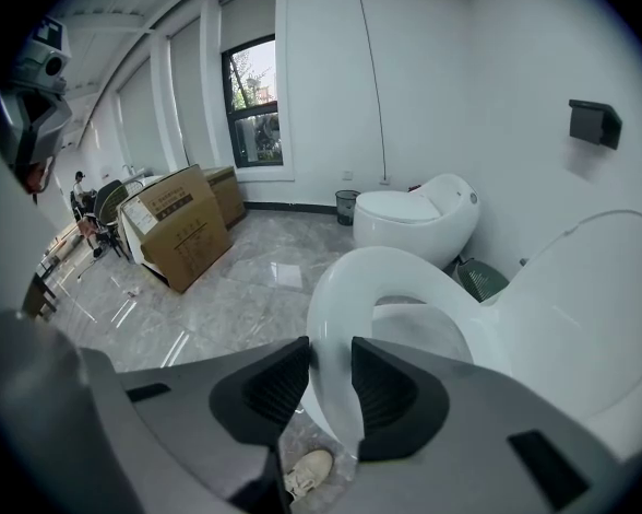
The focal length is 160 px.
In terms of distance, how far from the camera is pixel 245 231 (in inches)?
59.58

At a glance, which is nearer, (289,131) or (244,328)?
(244,328)

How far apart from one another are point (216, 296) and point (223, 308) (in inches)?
4.65

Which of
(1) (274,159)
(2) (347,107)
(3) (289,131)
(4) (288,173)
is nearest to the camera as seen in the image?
(2) (347,107)

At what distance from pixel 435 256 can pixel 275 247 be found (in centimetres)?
110.1

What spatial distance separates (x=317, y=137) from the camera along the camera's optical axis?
127.2 centimetres

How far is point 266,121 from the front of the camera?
1.49 meters

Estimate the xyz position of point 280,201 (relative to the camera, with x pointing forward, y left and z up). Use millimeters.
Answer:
(1772, 458, 614)

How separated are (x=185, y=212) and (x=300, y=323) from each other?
0.95 m

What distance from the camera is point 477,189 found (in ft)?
2.60

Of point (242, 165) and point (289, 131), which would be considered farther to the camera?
point (242, 165)

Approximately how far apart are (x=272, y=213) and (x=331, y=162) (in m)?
0.83

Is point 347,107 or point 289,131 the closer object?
point 347,107

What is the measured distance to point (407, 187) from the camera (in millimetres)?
1330

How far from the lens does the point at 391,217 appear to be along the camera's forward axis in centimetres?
71.7

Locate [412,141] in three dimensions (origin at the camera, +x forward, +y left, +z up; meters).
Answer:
(1.081, -0.733, 0.955)

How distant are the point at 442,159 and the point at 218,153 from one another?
2254 mm

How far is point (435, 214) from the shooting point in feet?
2.25

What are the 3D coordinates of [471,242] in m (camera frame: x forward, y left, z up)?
(0.879, -1.025, 0.107)

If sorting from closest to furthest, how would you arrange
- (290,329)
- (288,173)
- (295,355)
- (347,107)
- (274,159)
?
(295,355), (290,329), (347,107), (288,173), (274,159)

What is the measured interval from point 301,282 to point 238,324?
0.43 meters

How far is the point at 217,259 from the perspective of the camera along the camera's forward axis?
47.51 inches

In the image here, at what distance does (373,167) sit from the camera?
132.3 cm
